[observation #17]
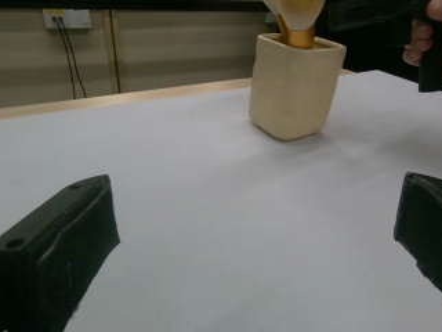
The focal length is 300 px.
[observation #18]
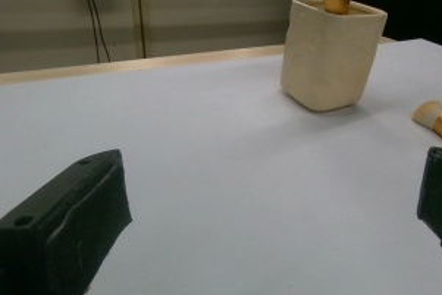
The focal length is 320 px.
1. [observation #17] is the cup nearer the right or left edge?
Right.
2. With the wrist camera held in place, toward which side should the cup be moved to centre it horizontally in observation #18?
Left.
